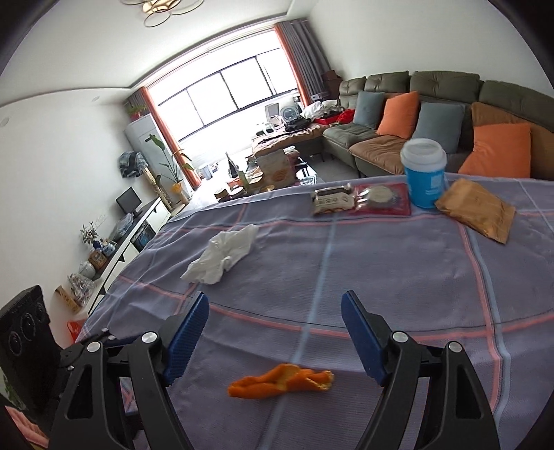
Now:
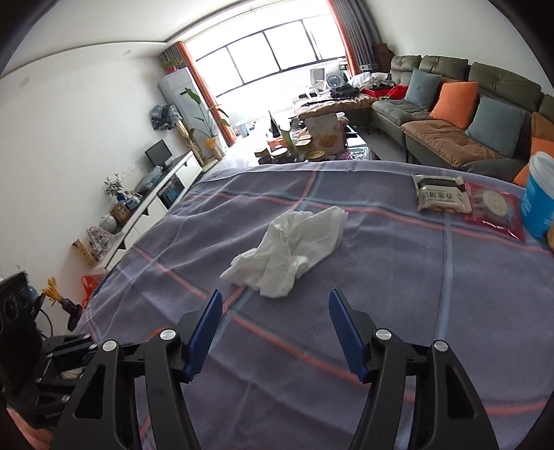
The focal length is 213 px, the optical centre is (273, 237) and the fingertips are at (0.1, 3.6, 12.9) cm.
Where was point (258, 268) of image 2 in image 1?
[203, 269]
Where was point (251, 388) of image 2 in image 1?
[200, 338]
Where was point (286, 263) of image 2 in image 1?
[220, 263]
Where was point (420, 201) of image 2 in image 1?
[314, 209]
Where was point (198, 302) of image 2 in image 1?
[169, 299]
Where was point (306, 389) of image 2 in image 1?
[232, 332]
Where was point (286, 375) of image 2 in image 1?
[220, 326]
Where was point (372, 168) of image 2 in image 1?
[284, 193]
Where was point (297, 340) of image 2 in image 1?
[226, 305]
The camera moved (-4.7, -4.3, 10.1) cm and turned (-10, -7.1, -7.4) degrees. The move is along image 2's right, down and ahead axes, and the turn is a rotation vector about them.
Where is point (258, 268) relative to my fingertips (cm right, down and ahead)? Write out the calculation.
Same point in image 1: (203, 269)
Lens distortion: small
Without the rotation = (203, 269) rotated by (10, 7.1, 7.4) degrees = (231, 224)
Parallax in y = 224 − 268 = -44 px
Pixels from centre = 224 − 237 = -13 px
Depth = (focal length × move down − pixels from centre × move ahead) ÷ parallax = (213 × (-4.3) − (-13) × 10.1) ÷ (-44) = (-915.9 − (-131.3)) ÷ (-44) = -784.6 ÷ (-44) = 17.8 cm
Right of the camera = (x − centre x) × depth ÷ focal length = (258 − 273) × 17.8 ÷ 213 = -1.3 cm
Down from the camera = (y − centre y) × depth ÷ focal length = (268 − 237) × 17.8 ÷ 213 = 2.6 cm
From the fingertips = (right, down, depth) − fingertips = (-1.3, 2.6, 17.8) − (0.1, 3.6, 12.9) = (-1.4, -1.0, 4.9) cm
If I closed now, would that point be between the fingertips? no
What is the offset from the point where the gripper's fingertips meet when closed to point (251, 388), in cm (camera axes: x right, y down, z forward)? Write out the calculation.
Same point in image 1: (200, 338)
Lens distortion: too large to triangulate
Estimated depth ≈ 12.0 cm
Right of the camera ≈ -1.5 cm
Down from the camera ≈ 10.5 cm
From the fingertips = (right, down, depth) − fingertips = (-1.5, 10.5, 12.0) − (0.1, 3.6, 12.9) = (-1.6, 6.9, -0.9) cm
If I closed now, would that point be between the fingertips? no
